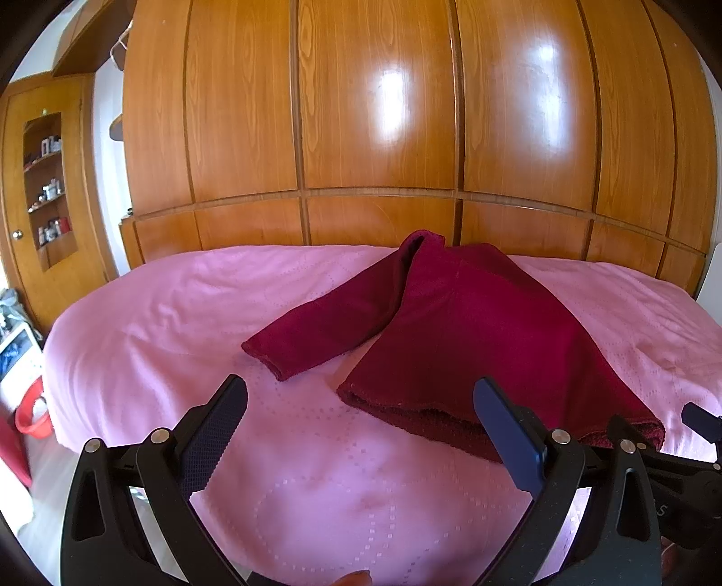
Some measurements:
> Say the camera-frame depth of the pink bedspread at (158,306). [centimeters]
46.5 cm
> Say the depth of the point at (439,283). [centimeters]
31.1 cm
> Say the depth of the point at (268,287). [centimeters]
50.8 cm
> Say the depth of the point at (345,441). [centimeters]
21.3 cm
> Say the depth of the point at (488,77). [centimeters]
42.5 cm
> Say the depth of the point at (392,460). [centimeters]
19.5 cm
